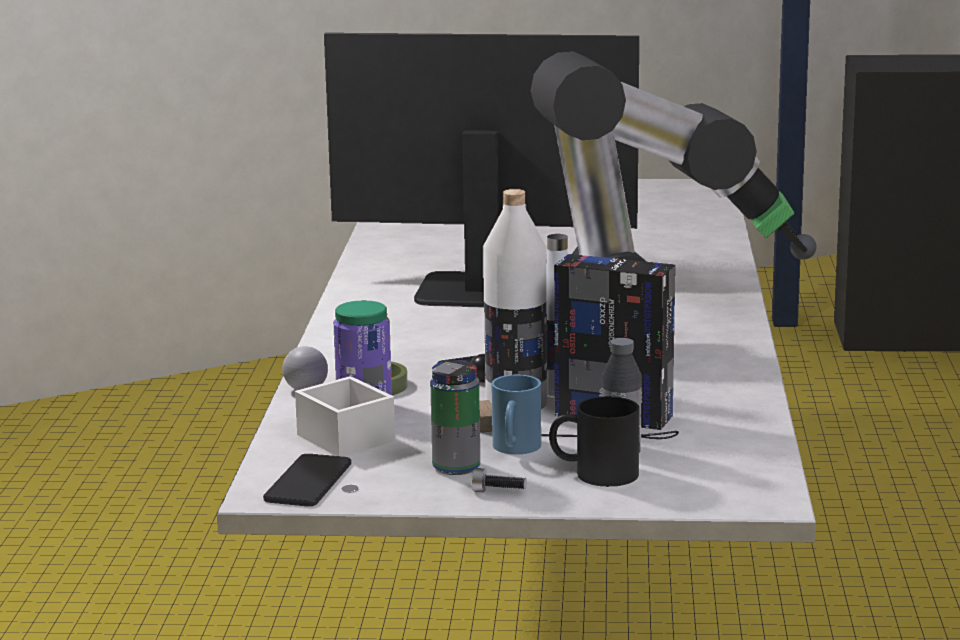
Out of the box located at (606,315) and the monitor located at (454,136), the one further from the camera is the monitor.
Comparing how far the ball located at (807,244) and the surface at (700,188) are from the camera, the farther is the surface at (700,188).
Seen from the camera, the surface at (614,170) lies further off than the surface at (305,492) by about 1.2 feet.
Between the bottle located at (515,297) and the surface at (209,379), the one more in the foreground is the bottle located at (515,297).
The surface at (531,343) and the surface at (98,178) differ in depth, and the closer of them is the surface at (531,343).
